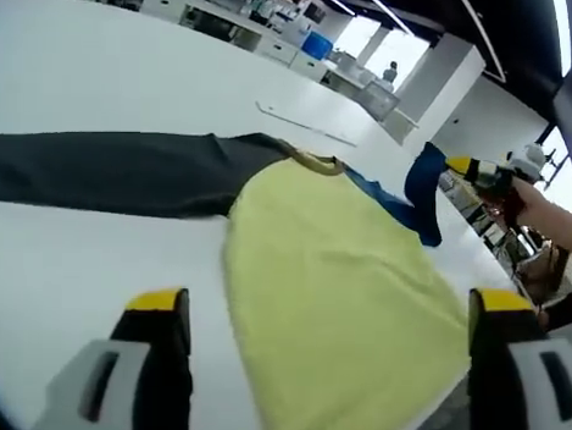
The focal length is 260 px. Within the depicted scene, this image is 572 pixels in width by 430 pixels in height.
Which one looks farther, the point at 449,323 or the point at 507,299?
the point at 449,323

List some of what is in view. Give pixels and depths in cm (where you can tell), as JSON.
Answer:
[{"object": "dark grey sleeve", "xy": [109, 172], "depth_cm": 21.1}, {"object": "white counter", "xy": [109, 81]}, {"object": "garment", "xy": [328, 288], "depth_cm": 25.7}, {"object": "thin pale strip", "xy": [304, 123], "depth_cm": 58.5}, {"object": "blue sleeve", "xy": [414, 191], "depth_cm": 45.3}]

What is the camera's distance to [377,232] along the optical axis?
38.1cm

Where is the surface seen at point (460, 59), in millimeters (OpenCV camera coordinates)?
(2935, -2642, 3048)

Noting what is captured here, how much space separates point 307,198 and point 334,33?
7.71 m

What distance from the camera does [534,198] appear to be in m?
0.27

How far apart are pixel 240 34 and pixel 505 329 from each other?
324.5 cm

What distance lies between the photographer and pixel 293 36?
250.5 cm

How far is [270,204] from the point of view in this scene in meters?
0.31

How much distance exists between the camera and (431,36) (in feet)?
13.20

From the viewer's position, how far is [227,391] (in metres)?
0.14

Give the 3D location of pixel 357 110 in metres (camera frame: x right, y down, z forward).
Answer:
(0.335, -0.495, 1.115)

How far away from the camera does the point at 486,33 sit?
2.25m

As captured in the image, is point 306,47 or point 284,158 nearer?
point 284,158

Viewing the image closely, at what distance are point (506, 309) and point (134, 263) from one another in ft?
0.76

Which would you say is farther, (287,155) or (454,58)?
(454,58)

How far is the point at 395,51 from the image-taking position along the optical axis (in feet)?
16.61

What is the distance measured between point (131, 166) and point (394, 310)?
336 millimetres
